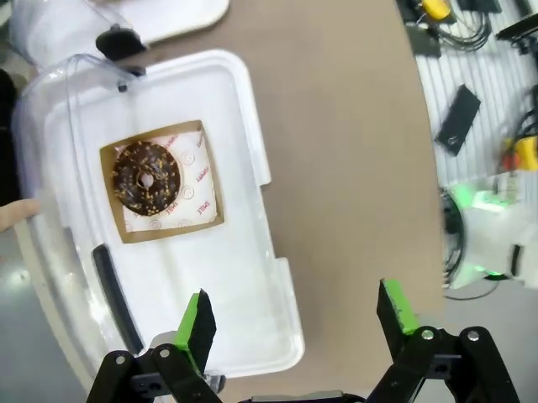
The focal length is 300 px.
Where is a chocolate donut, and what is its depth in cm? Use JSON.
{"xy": [146, 180], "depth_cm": 36.0}
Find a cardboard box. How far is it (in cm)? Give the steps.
Position in the image: (109, 153)
Opposite edges: (149, 131), (175, 234)
Span in the image = sqrt((175 - 149)**2 + (234 - 131)**2) = 106 px
Real span ~ 13.4 cm
Distance = focal length * real span / span in the image = 300 * 13.4 / 106 = 37.9 cm
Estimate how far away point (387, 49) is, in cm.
37.6
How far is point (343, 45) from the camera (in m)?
0.373
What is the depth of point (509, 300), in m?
1.031
